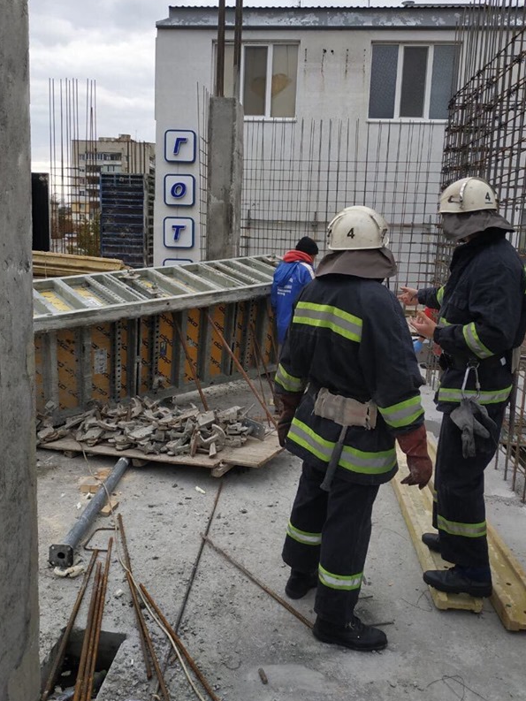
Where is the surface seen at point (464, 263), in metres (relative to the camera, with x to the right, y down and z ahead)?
(1.09, -0.47, 3.32)

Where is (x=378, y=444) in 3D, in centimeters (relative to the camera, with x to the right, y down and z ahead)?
(53, 43, 285)

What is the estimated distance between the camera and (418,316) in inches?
150

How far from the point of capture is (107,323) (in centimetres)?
558

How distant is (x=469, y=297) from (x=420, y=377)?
64cm

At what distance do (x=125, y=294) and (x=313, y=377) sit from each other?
3.42 meters

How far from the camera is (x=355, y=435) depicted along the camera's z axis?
285cm

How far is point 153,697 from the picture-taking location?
98.9 inches

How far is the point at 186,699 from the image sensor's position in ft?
8.29

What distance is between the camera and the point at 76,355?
5431mm

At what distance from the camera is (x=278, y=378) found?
3.22 meters

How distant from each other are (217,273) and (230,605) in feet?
14.9

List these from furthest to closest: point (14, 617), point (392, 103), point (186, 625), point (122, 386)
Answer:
point (392, 103), point (122, 386), point (186, 625), point (14, 617)

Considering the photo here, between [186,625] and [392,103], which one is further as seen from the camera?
[392,103]

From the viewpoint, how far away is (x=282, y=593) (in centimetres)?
333

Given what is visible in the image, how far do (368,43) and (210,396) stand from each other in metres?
9.14

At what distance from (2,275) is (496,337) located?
7.49 ft

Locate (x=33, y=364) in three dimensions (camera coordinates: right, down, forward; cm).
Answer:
(-79, 5, 210)

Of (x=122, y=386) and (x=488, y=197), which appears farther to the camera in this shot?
(x=122, y=386)

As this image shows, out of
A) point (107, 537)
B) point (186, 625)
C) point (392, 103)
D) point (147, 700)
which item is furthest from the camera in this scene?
point (392, 103)

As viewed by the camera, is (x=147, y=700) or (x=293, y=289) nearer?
(x=147, y=700)

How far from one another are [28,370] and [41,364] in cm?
336

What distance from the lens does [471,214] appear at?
3241mm
